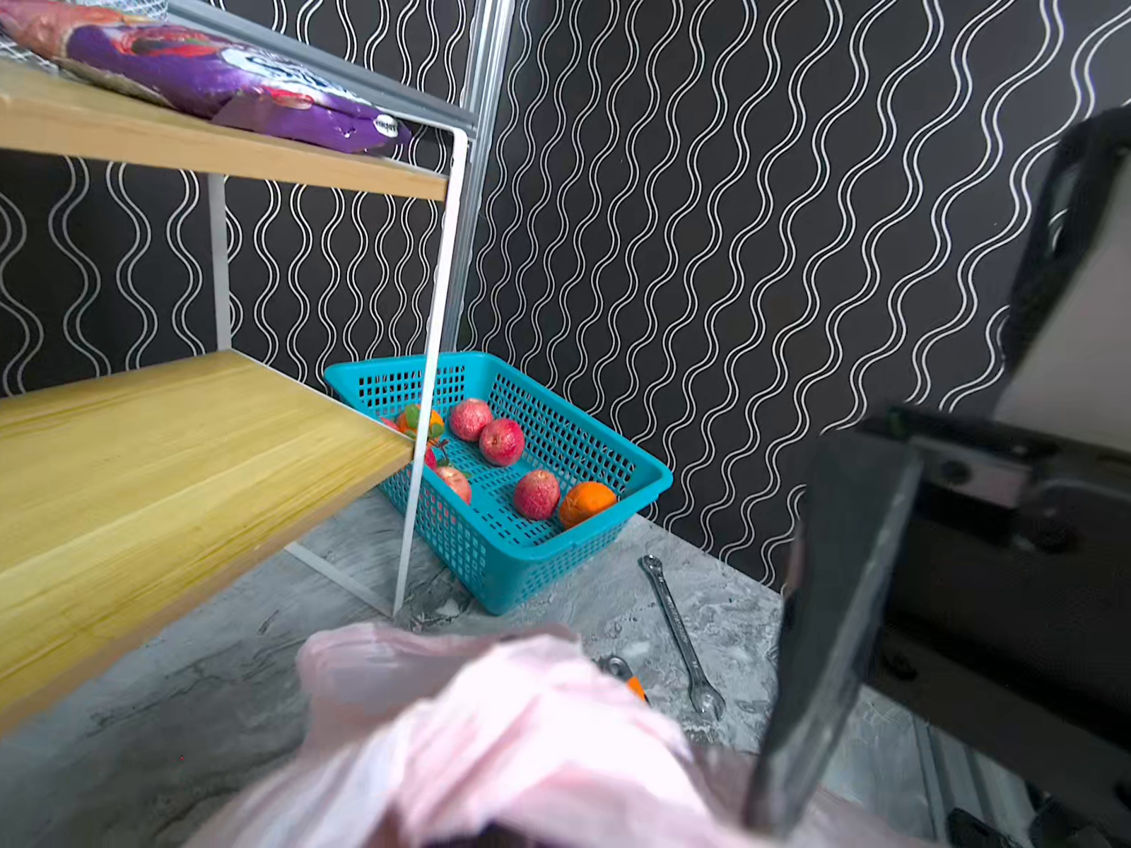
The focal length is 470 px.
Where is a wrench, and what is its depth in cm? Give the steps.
Position in the image: (708, 702)
Opposite edges: (642, 556), (716, 719)
Size in the image = √((716 - 642)² + (719 - 556)²) = 179 px
Physical size ≈ 17.1 cm
Distance = focal length × physical size / size in the image = 470 × 17.1 / 179 = 44.9 cm
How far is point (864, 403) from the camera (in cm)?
51.5
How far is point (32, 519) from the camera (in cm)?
21.5
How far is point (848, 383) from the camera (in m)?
0.520
